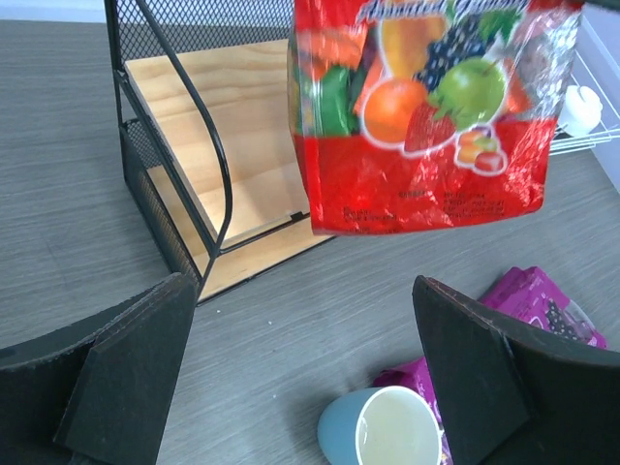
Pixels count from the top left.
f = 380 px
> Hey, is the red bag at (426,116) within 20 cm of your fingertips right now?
Yes.
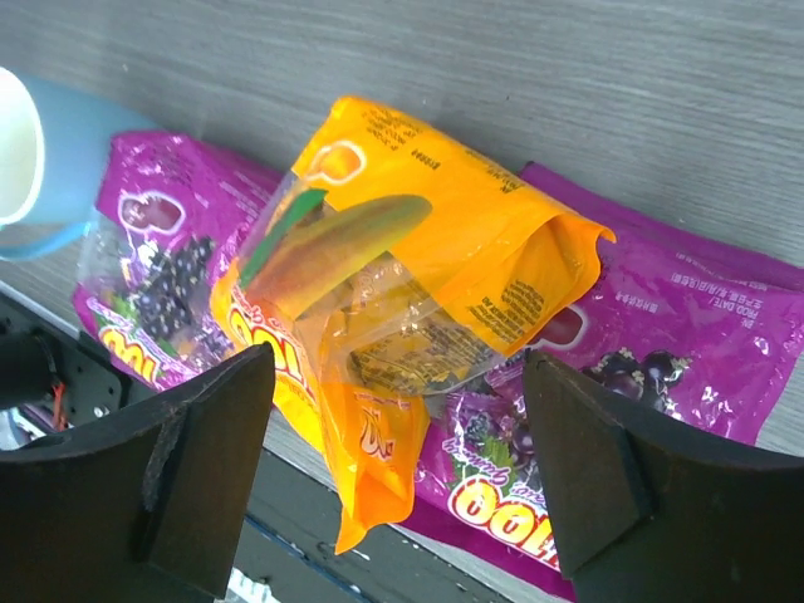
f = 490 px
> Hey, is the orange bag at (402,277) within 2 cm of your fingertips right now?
No.
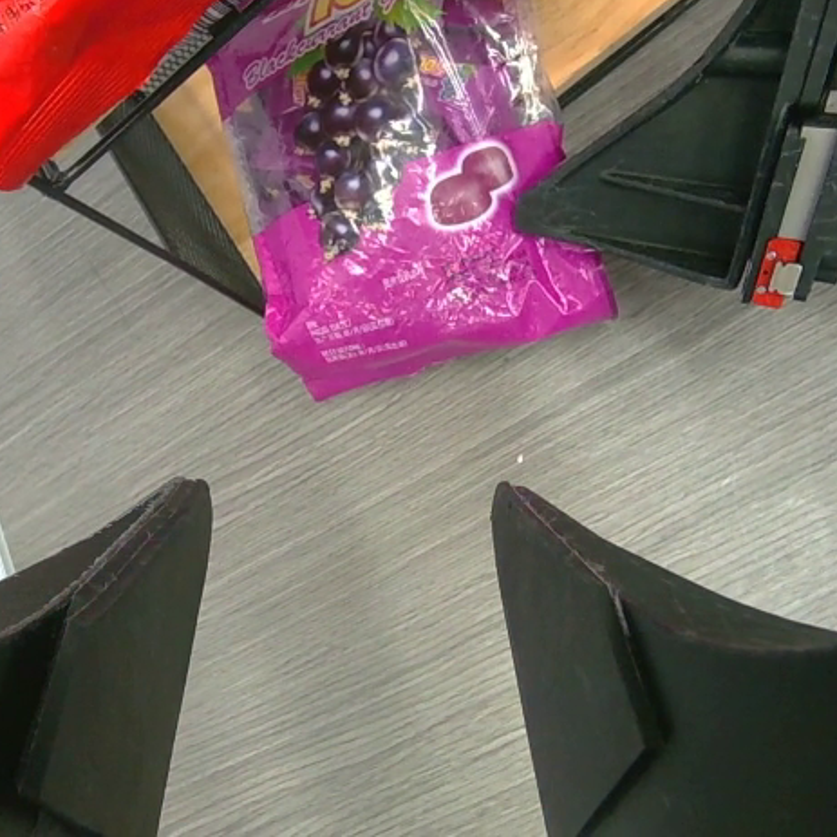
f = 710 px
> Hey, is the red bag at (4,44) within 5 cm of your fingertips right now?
No.
